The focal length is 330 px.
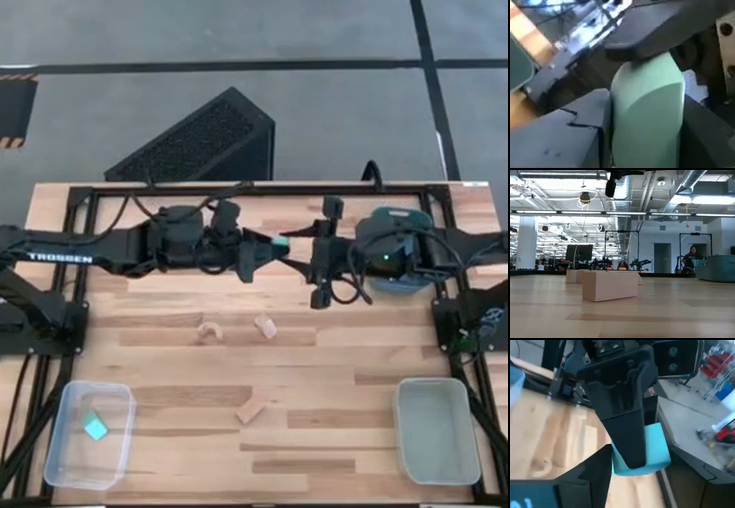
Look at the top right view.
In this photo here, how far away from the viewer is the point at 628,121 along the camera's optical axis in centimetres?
8.5

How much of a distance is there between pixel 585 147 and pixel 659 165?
0.086ft

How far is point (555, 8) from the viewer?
2.472 meters

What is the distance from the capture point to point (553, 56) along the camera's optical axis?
657mm

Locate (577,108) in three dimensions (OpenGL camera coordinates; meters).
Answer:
(-0.011, -0.006, -0.083)

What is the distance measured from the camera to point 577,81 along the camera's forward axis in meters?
0.557

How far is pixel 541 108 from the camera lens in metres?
0.568

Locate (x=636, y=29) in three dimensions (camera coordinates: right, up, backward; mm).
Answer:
(4, 18, -106)

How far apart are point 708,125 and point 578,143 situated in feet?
0.105

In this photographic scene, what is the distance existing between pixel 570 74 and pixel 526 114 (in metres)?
0.097

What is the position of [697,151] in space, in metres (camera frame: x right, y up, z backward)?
(0.015, -0.013, -0.069)

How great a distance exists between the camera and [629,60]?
99 mm

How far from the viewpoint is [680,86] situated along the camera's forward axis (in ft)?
0.271

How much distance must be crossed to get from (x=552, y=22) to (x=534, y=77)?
1850 millimetres

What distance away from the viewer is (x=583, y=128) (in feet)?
0.226

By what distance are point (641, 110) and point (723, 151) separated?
0.023 metres

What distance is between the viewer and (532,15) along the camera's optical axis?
2.199m
